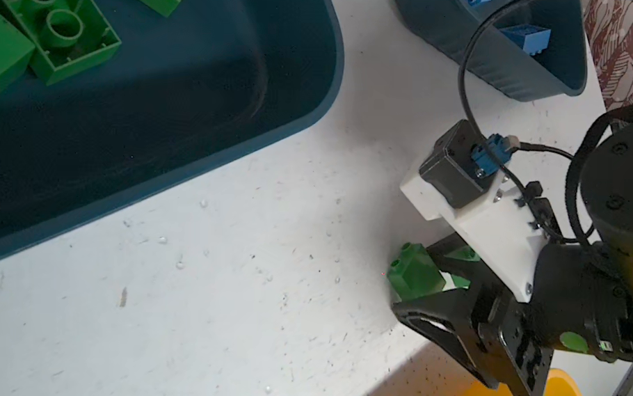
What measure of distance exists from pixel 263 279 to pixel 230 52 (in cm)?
12.6

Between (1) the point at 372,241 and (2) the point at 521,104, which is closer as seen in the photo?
(1) the point at 372,241

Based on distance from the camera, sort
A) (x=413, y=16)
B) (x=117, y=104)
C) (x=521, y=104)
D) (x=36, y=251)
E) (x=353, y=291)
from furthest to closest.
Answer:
(x=521, y=104), (x=413, y=16), (x=353, y=291), (x=117, y=104), (x=36, y=251)

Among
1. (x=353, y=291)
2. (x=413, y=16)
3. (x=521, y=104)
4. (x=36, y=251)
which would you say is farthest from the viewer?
(x=521, y=104)

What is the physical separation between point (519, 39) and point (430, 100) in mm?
140

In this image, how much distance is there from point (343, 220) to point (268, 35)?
12.1 centimetres

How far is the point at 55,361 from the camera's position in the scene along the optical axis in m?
0.22

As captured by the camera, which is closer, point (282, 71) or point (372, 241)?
point (282, 71)

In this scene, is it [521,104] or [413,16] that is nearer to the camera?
[413,16]

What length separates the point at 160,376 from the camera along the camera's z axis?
245 millimetres

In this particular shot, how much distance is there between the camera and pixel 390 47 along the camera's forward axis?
37.4 cm

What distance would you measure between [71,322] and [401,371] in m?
0.21

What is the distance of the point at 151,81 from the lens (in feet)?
0.84

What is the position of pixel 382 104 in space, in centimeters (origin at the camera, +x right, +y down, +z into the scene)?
(5.4, -6.9, 35.9)

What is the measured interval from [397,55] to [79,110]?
0.24 metres

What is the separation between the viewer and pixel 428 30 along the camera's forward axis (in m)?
0.38

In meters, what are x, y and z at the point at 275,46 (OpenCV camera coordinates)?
(-0.023, -0.086, 0.284)

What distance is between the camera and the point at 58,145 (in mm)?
230

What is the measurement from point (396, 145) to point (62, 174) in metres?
0.22

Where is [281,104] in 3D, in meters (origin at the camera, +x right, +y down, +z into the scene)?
(-0.018, -0.051, 0.273)

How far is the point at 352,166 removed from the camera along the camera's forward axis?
333mm

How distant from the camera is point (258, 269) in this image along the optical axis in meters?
0.28

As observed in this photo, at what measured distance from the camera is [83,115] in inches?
9.35
